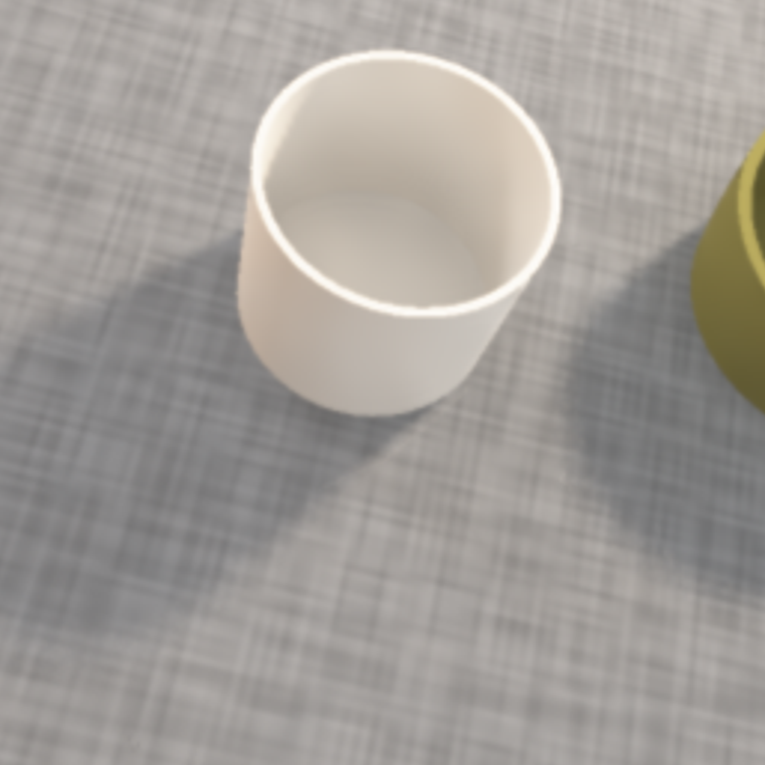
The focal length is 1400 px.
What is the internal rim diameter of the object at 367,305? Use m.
0.071 metres.
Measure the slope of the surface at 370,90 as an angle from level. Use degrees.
88°.
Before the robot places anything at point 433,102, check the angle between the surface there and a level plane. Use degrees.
88°.
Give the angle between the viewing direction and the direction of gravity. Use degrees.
27°.
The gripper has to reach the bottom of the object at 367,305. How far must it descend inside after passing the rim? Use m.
0.058 metres.
